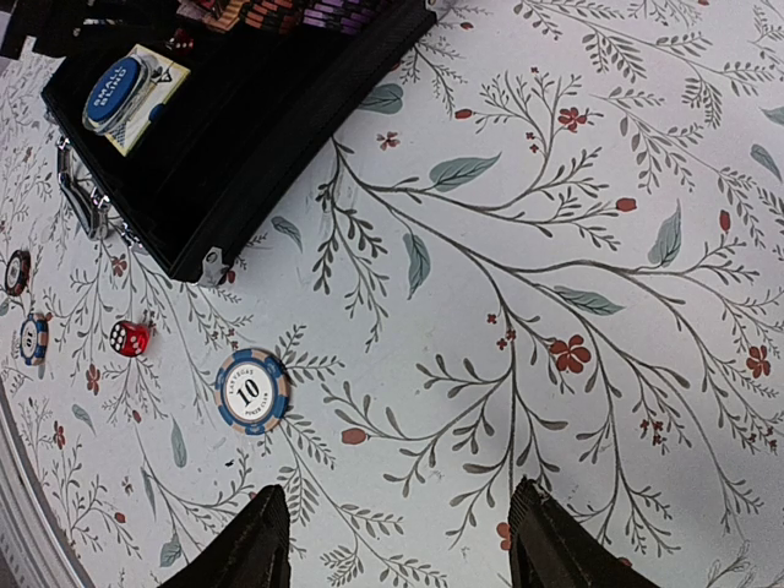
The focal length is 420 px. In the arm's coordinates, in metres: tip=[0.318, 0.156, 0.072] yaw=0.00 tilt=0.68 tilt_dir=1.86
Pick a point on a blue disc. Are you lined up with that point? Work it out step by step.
Blue disc: pixel (115, 85)
Where the gripper would land, going straight down: (437, 456)
Error right in the picture ≈ -0.185 m
Error up in the picture ≈ 0.206 m
Picture right, in the arm's axes = (cos(yaw), sin(yaw)) = (cos(0.00), sin(0.00)) = (1.000, 0.000)
Picture up, in the arm's axes = (-sin(yaw), cos(yaw)) = (0.000, 1.000)
Move = error right × picture right + error up × picture up = -0.185 × (1.000, 0.000) + 0.206 × (0.000, 1.000) = (-0.185, 0.206) m
New position = tip + move = (0.318, 0.156) + (-0.185, 0.206) = (0.133, 0.362) m
Length of the move = √((-0.185)² + 0.206²) = 0.277 m
Lined up (within 0.02 m)? 0.277 ≥ 0.02, so no
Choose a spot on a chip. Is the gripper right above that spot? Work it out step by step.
Chip: pixel (251, 385)
Where the gripper would land, going straight down: (437, 456)
Error right in the picture ≈ -0.083 m
Error up in the picture ≈ 0.029 m
Picture right, in the arm's axes = (cos(yaw), sin(yaw)) = (cos(0.00), sin(0.00)) = (1.000, 0.000)
Picture up, in the arm's axes = (-sin(yaw), cos(yaw)) = (0.000, 1.000)
Move = error right × picture right + error up × picture up = -0.083 × (1.000, 0.000) + 0.029 × (0.000, 1.000) = (-0.083, 0.029) m
New position = tip + move = (0.318, 0.156) + (-0.083, 0.029) = (0.235, 0.185) m
Length of the move = √((-0.083)² + 0.029²) = 0.088 m
Lined up (within 0.02 m)? 0.088 ≥ 0.02, so no
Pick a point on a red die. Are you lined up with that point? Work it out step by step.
Red die: pixel (129, 337)
Where the gripper would land, going straight down: (437, 456)
Error right in the picture ≈ -0.159 m
Error up in the picture ≈ 0.051 m
Picture right, in the arm's axes = (cos(yaw), sin(yaw)) = (cos(0.00), sin(0.00)) = (1.000, 0.000)
Picture up, in the arm's axes = (-sin(yaw), cos(yaw)) = (0.000, 1.000)
Move = error right × picture right + error up × picture up = -0.159 × (1.000, 0.000) + 0.051 × (0.000, 1.000) = (-0.159, 0.051) m
New position = tip + move = (0.318, 0.156) + (-0.159, 0.051) = (0.159, 0.207) m
Length of the move = √((-0.159)² + 0.051²) = 0.167 m
Lined up (within 0.02 m)? 0.167 ≥ 0.02, so no
